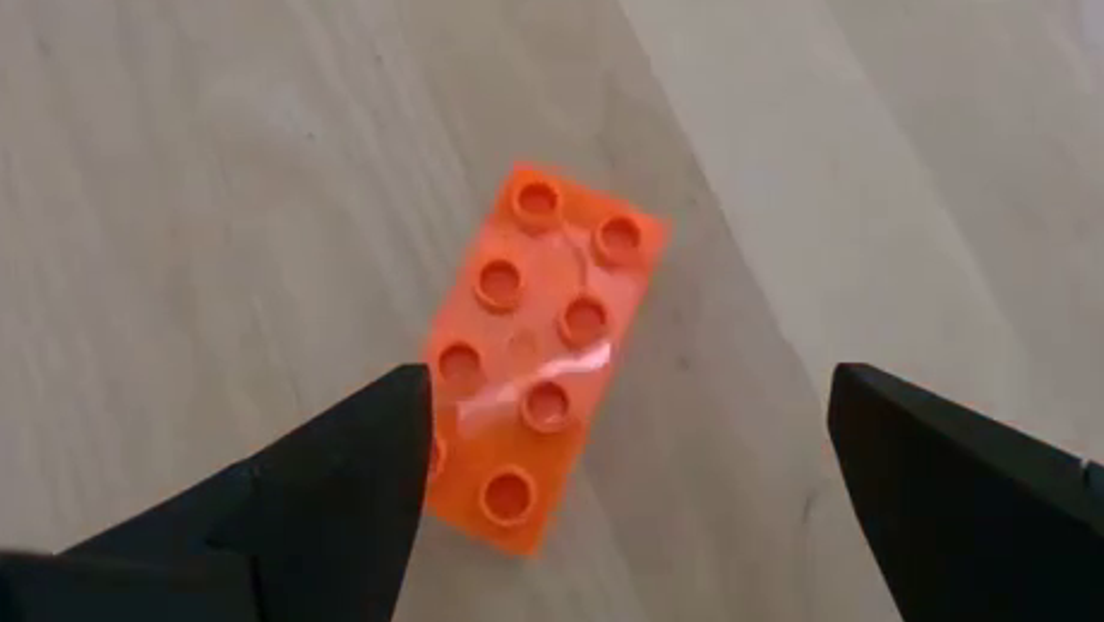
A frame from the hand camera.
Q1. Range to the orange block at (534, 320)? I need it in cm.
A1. around 13.5 centimetres

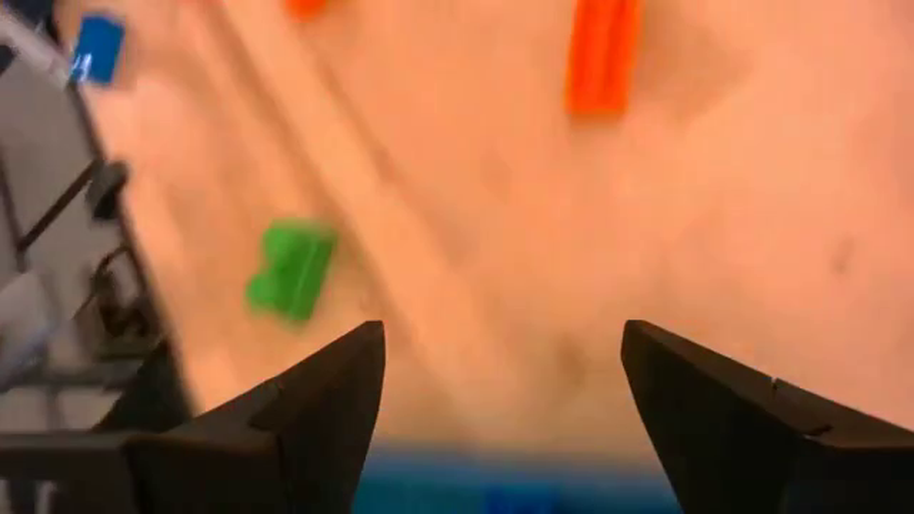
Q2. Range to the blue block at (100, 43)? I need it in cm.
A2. around 43.5 centimetres

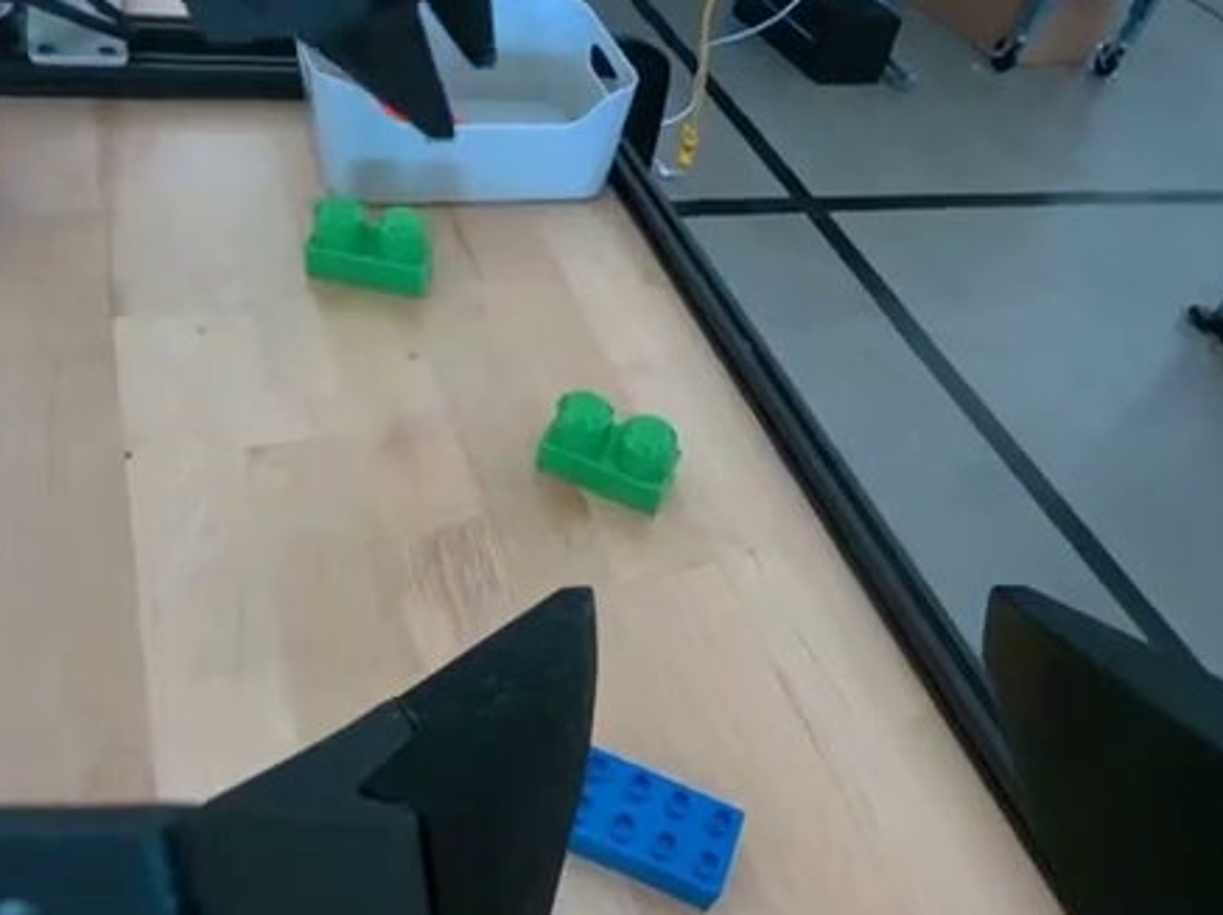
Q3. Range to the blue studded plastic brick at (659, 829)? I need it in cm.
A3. around 31.5 centimetres

